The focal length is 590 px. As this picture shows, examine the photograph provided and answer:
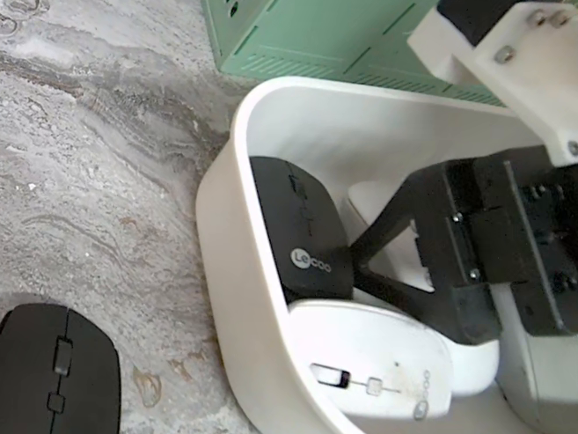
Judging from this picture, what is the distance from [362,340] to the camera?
0.906 ft

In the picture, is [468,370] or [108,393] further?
[468,370]

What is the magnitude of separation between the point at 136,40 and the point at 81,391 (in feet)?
0.676

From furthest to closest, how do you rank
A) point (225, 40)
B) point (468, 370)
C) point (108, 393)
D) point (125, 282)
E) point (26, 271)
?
1. point (225, 40)
2. point (468, 370)
3. point (125, 282)
4. point (26, 271)
5. point (108, 393)

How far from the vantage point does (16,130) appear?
10.72 inches

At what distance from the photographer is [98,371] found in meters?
0.228

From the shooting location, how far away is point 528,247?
0.256m

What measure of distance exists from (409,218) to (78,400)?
0.494ft

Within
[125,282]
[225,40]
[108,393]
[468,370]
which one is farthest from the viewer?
[225,40]

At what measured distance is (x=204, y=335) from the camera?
0.949 feet

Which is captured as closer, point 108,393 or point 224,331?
point 108,393

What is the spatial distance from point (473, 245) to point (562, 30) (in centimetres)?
8.3

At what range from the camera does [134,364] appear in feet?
0.859

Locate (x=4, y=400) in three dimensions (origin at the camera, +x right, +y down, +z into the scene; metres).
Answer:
(-0.097, 0.063, 0.198)

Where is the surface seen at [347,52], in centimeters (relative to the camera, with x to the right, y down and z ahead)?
(3.3, -9.3, 38.9)

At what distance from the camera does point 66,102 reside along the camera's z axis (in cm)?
29.7

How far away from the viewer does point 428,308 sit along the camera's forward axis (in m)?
0.288

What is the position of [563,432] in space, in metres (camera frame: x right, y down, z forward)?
(0.117, 0.092, 0.359)

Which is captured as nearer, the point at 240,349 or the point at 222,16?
the point at 240,349

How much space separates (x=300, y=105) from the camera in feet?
1.016

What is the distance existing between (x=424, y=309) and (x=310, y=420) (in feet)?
0.244

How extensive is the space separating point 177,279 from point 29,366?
9.5 centimetres

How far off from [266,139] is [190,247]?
6.3 centimetres
